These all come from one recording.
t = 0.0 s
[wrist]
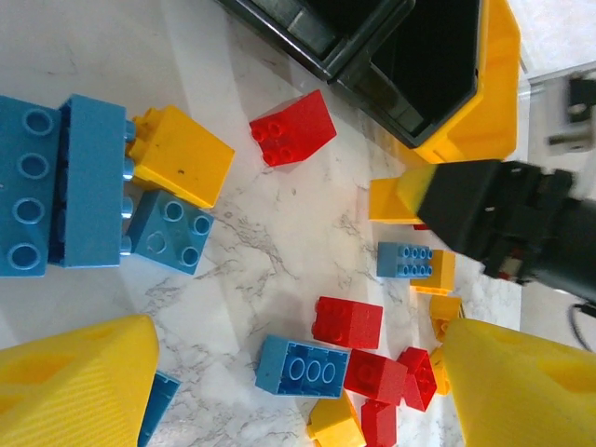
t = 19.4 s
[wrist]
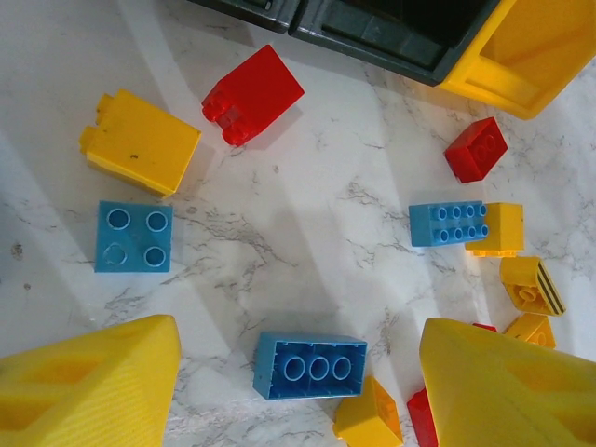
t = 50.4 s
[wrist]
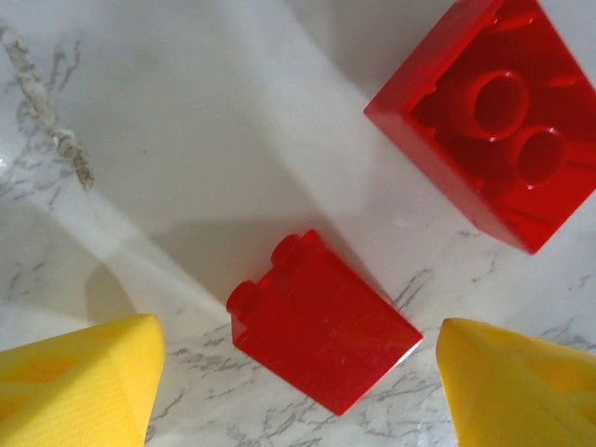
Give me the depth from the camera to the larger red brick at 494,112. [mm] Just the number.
74

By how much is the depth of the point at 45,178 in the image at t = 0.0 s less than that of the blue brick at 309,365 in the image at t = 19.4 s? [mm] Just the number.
69

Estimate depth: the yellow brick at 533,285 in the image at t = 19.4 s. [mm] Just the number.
304

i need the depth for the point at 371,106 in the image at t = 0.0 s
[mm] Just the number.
268

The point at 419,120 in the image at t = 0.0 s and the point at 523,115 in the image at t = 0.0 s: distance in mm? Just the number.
557

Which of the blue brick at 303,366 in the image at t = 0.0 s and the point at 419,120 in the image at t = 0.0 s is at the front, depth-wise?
blue brick at 303,366 in the image at t = 0.0 s

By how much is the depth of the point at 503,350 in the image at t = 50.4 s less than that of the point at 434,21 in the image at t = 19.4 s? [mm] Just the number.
169

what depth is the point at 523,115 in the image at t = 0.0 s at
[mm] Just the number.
715

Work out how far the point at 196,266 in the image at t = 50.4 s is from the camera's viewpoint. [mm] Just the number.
91

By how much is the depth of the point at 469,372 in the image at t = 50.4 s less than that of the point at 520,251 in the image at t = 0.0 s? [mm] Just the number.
120

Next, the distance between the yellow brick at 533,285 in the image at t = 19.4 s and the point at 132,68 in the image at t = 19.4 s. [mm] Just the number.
334

